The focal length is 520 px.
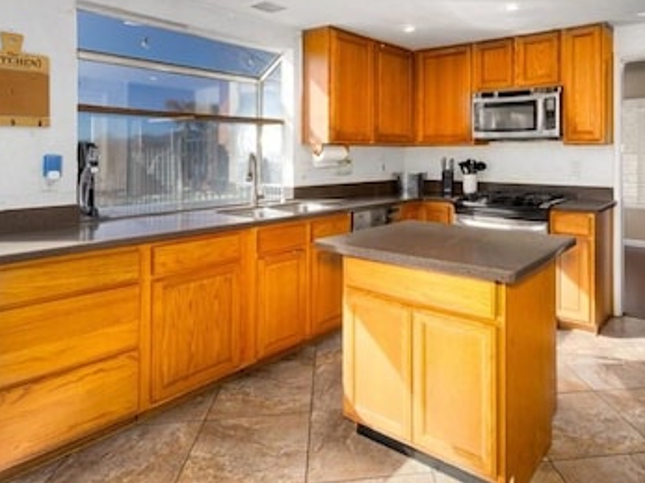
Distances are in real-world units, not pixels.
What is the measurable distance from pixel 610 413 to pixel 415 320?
1.31 metres

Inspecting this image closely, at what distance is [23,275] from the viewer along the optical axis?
208 cm

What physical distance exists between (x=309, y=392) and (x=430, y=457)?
866 millimetres

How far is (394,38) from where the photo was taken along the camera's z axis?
4.33 m

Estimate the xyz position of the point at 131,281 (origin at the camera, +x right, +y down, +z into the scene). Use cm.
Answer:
(-88, 17, 244)

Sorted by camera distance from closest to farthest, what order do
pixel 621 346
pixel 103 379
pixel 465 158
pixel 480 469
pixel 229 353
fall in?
pixel 480 469, pixel 103 379, pixel 229 353, pixel 621 346, pixel 465 158

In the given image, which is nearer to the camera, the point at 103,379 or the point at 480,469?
the point at 480,469

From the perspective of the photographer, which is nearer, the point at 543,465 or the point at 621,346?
the point at 543,465

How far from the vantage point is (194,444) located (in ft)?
8.01

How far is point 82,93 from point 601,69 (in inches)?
142

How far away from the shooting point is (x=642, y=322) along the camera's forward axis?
160 inches

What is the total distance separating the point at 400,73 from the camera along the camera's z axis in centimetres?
470

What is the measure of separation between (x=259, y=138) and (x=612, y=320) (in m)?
3.08

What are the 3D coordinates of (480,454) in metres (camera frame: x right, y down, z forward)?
(0.59, 0.78, 2.02)

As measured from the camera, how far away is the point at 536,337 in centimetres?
212

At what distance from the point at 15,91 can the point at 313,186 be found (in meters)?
2.31

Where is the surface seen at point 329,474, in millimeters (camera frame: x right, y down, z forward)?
(31, 929, 2208)

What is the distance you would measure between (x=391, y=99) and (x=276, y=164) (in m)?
1.27

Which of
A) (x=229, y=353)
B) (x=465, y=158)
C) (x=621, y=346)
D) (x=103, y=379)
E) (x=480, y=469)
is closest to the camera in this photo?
(x=480, y=469)

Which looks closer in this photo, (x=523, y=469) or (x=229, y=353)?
(x=523, y=469)

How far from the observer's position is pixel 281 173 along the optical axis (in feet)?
13.7

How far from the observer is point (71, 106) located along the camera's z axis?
277 centimetres

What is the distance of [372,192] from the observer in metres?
5.00
